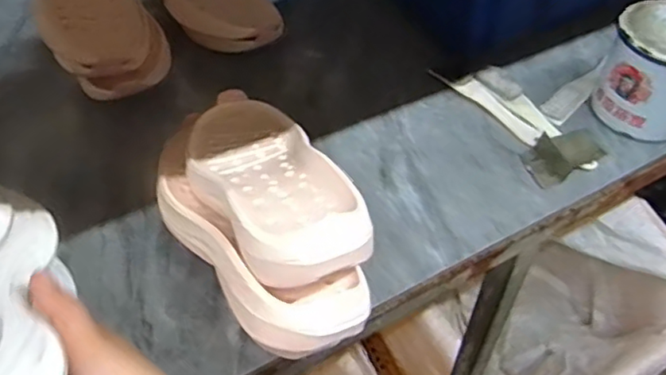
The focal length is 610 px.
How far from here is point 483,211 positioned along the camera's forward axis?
55.3cm

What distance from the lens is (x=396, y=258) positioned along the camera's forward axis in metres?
0.521

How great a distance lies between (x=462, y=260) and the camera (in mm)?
518

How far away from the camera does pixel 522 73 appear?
0.690 m

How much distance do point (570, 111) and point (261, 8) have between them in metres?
0.351

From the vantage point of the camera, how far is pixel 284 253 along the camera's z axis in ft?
1.132

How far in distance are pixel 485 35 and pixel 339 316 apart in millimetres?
433

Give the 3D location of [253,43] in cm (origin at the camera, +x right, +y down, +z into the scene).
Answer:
(-8.8, -15.9, 66.9)

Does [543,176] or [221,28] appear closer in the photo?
[543,176]

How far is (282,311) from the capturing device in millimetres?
370

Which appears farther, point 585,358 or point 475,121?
point 585,358

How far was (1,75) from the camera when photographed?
671 millimetres

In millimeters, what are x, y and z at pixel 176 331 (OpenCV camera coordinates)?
(-120, 111, 466)

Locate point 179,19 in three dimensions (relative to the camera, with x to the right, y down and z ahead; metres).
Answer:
(-0.170, -0.185, 0.669)

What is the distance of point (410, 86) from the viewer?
2.181 feet

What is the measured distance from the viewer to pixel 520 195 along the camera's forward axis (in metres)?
0.567

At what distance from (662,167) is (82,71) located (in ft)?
1.956

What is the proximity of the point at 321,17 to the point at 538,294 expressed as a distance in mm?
861

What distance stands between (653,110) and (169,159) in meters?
0.461

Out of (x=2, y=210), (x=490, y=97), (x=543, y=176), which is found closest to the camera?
(x=2, y=210)

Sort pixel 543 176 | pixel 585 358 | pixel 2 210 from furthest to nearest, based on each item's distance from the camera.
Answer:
pixel 585 358
pixel 543 176
pixel 2 210

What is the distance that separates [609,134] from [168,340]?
0.471 m

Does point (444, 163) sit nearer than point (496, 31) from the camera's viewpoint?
Yes
